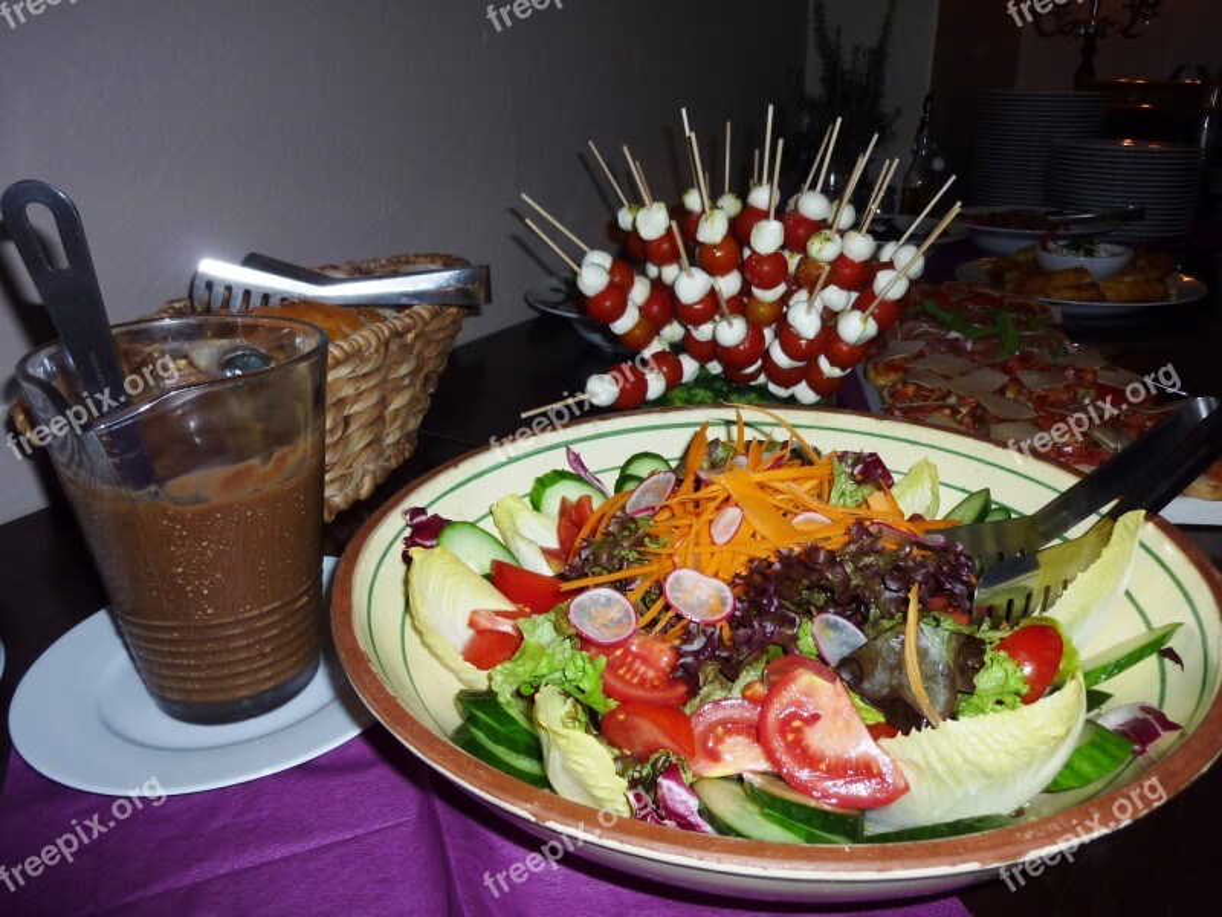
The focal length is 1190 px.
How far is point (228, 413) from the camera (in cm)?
47.4
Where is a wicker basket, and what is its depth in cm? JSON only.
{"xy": [375, 382], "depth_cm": 68.3}
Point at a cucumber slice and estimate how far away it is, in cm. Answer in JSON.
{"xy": [941, 830], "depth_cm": 40.8}
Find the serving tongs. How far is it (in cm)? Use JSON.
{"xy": [335, 288], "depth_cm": 73.7}
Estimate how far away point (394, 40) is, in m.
0.987
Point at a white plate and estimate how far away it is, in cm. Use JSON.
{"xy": [144, 742], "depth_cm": 50.0}
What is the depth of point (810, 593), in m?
0.482
